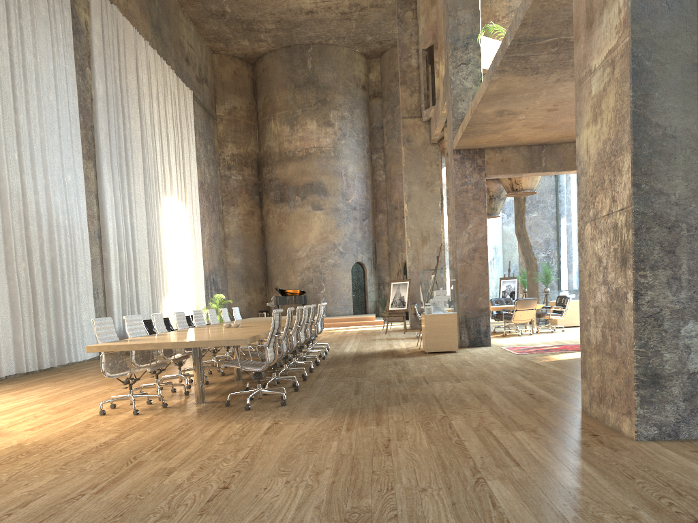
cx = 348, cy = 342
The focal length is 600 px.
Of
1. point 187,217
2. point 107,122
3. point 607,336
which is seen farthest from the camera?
point 187,217

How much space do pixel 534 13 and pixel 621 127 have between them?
255 cm

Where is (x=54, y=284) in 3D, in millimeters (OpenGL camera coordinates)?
(-5684, 1111, -11577)

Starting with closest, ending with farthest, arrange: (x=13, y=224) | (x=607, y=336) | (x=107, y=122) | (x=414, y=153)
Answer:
(x=607, y=336) < (x=13, y=224) < (x=107, y=122) < (x=414, y=153)

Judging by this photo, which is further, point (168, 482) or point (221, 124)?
point (221, 124)

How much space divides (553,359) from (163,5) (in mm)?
17433

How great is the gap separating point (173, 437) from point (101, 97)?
11940 millimetres

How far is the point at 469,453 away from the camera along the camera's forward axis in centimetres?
412

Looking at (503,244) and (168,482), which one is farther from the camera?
(503,244)

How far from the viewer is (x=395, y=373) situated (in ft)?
27.9

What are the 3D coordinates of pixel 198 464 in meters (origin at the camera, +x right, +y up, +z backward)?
(-1.05, -0.85, -4.19)

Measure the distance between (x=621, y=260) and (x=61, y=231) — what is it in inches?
428

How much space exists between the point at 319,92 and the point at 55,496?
24.0 meters

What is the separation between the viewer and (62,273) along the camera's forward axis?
11888 millimetres

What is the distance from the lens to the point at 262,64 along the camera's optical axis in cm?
2560

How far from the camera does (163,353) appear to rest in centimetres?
796

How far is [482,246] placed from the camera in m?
11.7

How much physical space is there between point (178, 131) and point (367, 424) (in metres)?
17.1

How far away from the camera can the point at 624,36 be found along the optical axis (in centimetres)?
409

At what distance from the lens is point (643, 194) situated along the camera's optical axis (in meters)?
4.07

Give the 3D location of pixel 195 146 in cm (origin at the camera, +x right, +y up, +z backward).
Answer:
(-550, 701, -2143)

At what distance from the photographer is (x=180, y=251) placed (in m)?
19.2

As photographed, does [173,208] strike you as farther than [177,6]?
No
